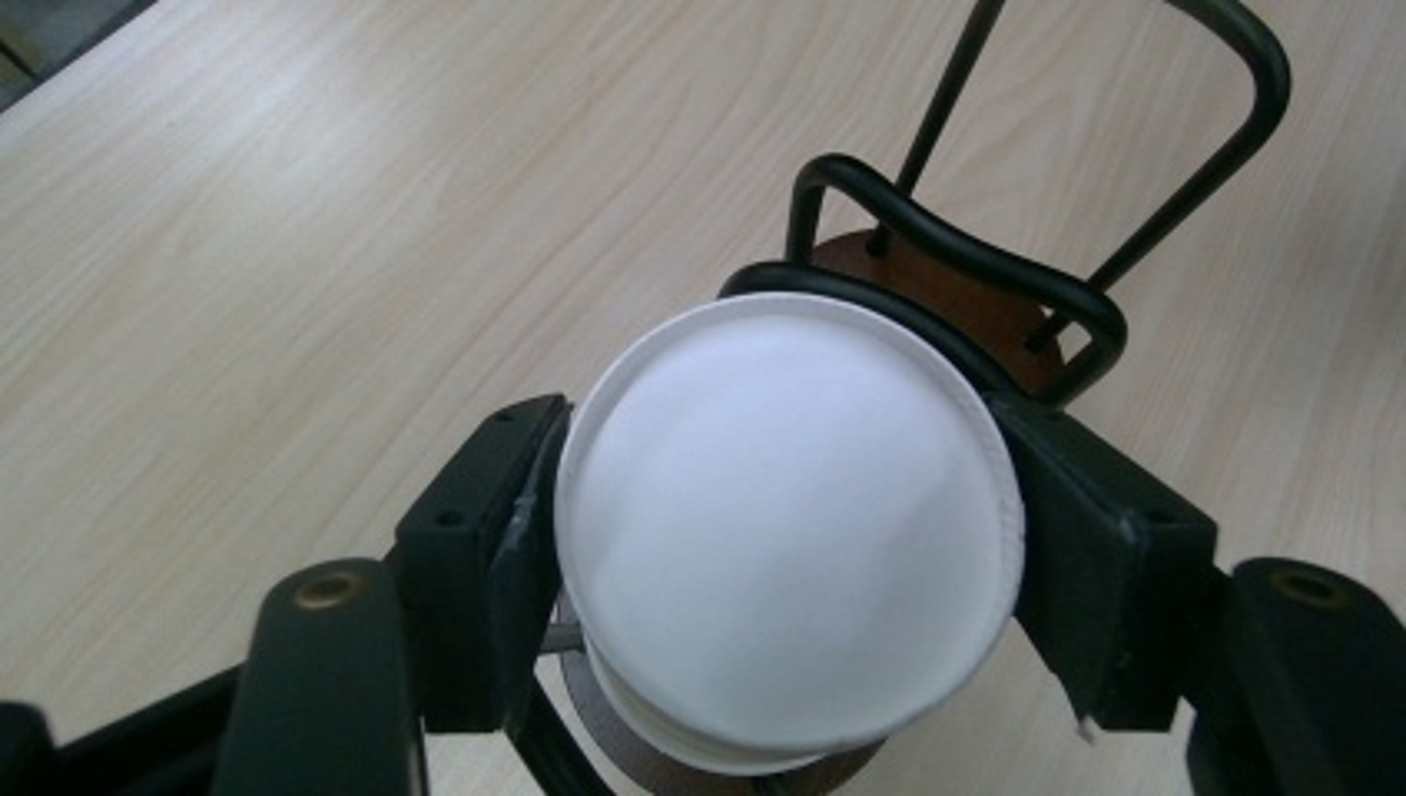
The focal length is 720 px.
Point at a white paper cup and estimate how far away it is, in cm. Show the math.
Location: (794, 519)
Edges: (714, 303), (860, 744)
Span in the image = √((860 − 714)² + (744 − 303)²) = 465 px
Physical span ≈ 4.7 cm
Depth = focal length × physical span ÷ span in the image = 720 × 4.7 ÷ 465 = 7.3 cm
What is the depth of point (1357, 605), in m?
0.061
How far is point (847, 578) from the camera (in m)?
0.071
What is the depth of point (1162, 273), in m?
0.272
